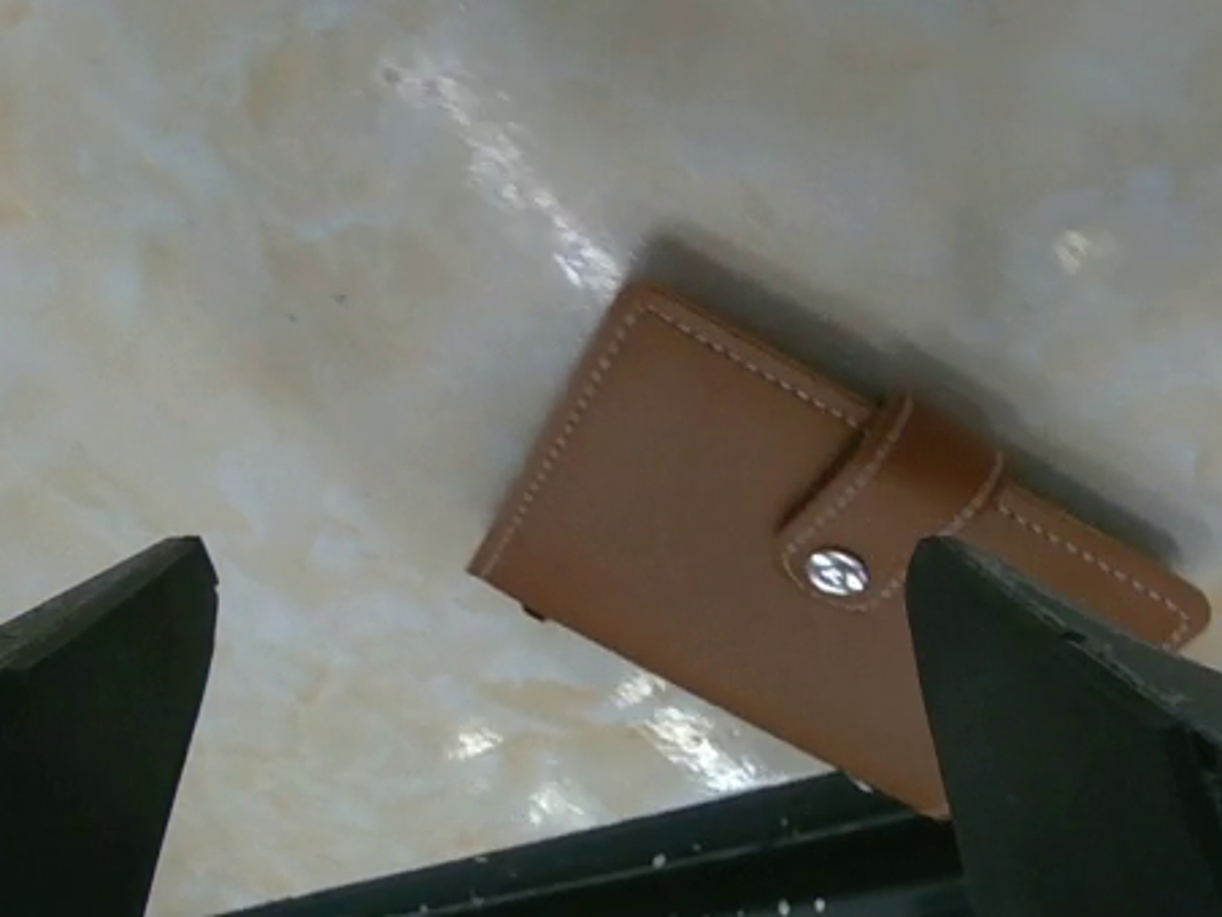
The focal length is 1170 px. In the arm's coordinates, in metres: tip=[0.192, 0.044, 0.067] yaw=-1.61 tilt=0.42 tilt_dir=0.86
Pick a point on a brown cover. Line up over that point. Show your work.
Brown cover: pixel (712, 469)
Where the gripper would land: (656, 366)
Gap right in the picture ≈ 0.010 m
Gap up in the picture ≈ -0.017 m
Picture right, in the arm's axes = (cos(yaw), sin(yaw)) = (cos(-1.61), sin(-1.61)) = (-0.039, -0.999)
Picture up, in the arm's axes = (-sin(yaw), cos(yaw)) = (0.999, -0.039)
Move = gap right × picture right + gap up × picture up = 0.010 × (-0.039, -0.999) + (-0.017) × (0.999, -0.039) = (-0.017, -0.009) m
Target = tip + move = (0.192, 0.044) + (-0.017, -0.009) = (0.175, 0.035) m
Length of the move = √((-0.017)² + (-0.009)²) = 0.019 m
Lined up before the move (within 0.02 m)? 0.019 < 0.02, so yes
